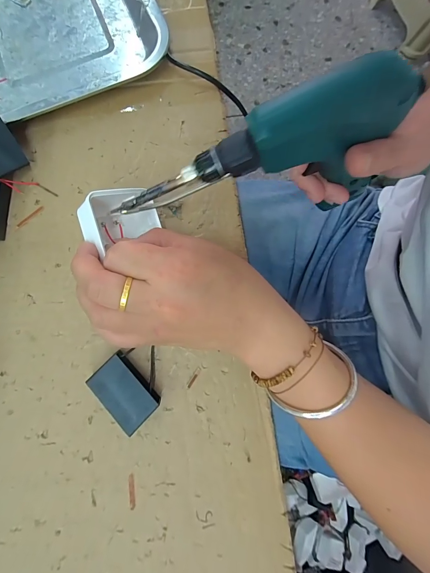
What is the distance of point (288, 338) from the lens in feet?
0.67

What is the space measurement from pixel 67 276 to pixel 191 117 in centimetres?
17.8

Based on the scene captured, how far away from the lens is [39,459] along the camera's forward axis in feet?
0.74

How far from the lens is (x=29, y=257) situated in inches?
8.84

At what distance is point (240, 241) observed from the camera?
0.24 metres

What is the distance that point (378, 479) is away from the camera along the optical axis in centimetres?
22.1

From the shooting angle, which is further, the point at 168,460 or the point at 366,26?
the point at 366,26

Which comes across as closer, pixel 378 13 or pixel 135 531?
pixel 135 531

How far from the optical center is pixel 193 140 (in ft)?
0.79

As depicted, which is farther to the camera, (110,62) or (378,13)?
(378,13)

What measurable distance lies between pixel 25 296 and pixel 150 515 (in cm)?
18.1

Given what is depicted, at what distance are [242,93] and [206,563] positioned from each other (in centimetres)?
128.5

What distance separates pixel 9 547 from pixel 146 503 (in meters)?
0.10

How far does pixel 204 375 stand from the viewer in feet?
0.78

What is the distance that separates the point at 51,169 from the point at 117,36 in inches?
5.91

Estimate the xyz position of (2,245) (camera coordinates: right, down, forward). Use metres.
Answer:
(-0.180, -0.037, 0.222)

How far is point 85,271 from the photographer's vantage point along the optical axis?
15.6cm

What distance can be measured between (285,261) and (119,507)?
314mm

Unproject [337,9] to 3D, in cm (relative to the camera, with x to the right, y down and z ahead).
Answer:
(55.2, -125.3, 115.3)

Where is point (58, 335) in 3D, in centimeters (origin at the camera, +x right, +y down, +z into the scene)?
(-12.5, 3.5, 22.8)

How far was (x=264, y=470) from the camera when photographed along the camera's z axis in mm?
243
